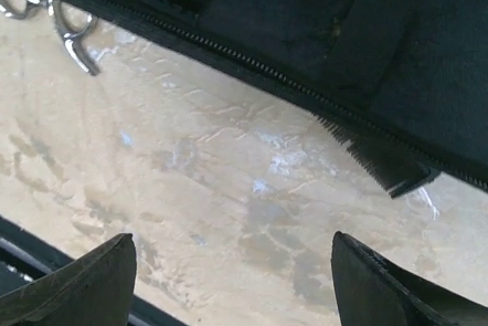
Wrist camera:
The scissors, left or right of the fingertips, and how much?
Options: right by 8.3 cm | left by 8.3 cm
left by 8.3 cm
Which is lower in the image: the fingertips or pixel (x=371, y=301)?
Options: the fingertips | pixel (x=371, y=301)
pixel (x=371, y=301)
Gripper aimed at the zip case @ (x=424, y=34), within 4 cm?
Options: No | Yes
No
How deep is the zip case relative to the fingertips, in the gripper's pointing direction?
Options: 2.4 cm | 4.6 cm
4.6 cm
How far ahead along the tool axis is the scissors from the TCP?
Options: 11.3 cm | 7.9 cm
11.3 cm
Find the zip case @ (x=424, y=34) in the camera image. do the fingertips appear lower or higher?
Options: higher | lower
lower
